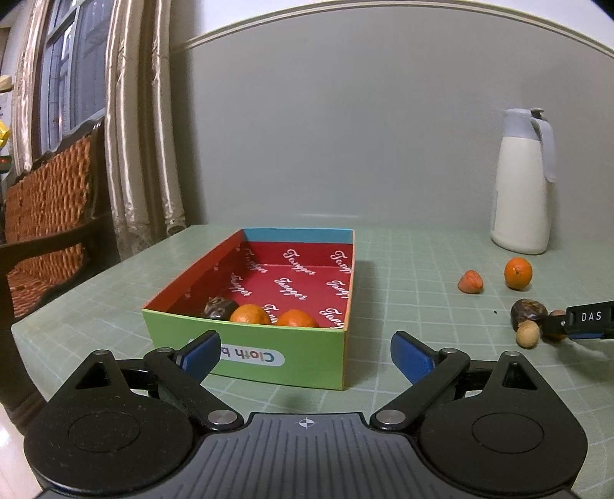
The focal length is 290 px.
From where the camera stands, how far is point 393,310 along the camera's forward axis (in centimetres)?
30.4

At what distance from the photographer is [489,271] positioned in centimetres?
37.4

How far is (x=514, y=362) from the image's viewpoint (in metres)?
0.076

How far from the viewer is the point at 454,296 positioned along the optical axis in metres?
0.318

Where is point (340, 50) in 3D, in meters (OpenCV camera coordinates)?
(0.075, -0.480, 0.506)

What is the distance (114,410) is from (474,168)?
660 millimetres

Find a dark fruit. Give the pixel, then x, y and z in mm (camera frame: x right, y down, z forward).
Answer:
(219, 307), at (-81, 39, 256)

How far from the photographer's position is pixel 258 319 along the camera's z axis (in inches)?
9.42

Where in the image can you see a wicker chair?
(42,215)

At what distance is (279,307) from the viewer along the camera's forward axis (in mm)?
319

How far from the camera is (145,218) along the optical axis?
675 mm

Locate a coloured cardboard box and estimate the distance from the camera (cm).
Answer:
[299,357], 19.4 cm

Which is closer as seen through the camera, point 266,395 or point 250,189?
point 266,395

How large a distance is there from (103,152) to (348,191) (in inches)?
28.90

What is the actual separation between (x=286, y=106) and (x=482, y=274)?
540mm

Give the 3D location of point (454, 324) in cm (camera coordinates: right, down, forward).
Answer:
(15.5, 6.1, 26.8)

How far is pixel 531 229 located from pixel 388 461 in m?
0.532

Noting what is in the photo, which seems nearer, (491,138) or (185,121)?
(491,138)

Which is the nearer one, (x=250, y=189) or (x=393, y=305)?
(x=393, y=305)

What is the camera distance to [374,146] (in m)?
0.570
